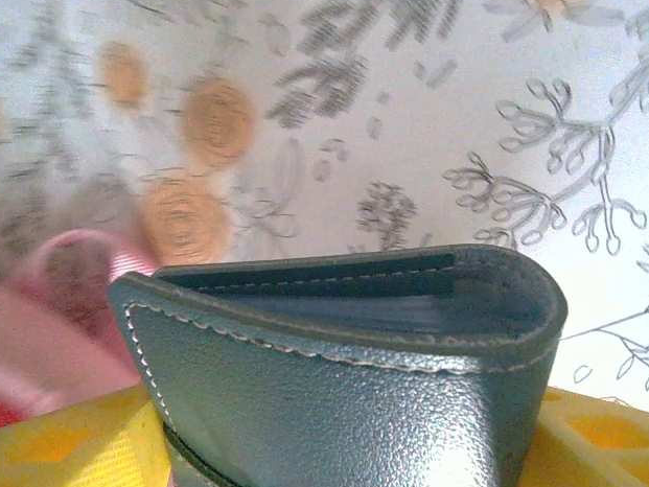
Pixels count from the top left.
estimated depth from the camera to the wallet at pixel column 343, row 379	0.054 metres
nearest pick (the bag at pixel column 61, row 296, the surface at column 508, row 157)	the surface at column 508, row 157
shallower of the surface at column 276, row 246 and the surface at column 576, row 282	the surface at column 576, row 282
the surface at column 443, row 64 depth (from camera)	0.115 metres
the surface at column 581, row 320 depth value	0.124 metres
